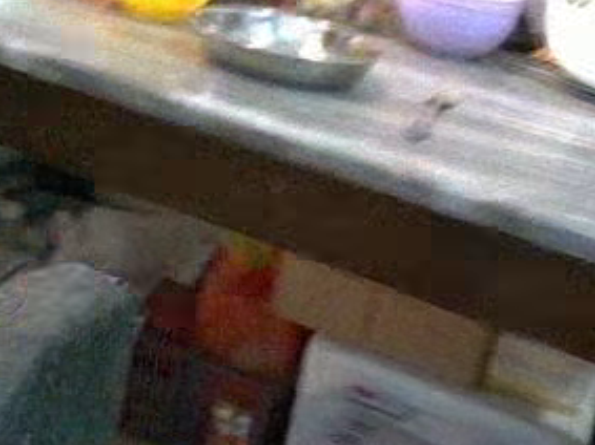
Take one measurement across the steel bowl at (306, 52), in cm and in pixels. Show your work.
Real size ≈ 13.7 cm
Endpoints: (195, 27), (369, 67)
Size in the image = sqrt((369 - 195)^2 + (67 - 27)^2) = 179 px
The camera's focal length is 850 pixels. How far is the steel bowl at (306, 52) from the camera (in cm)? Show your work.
Distance = focal length * real size / size in the image = 850 * 13.7 / 179 = 65.1 cm
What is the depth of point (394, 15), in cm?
91.7
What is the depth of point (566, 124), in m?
0.741
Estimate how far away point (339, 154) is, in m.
0.537
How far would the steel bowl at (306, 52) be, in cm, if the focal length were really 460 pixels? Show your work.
Distance = focal length * real size / size in the image = 460 * 13.7 / 179 = 35.2 cm
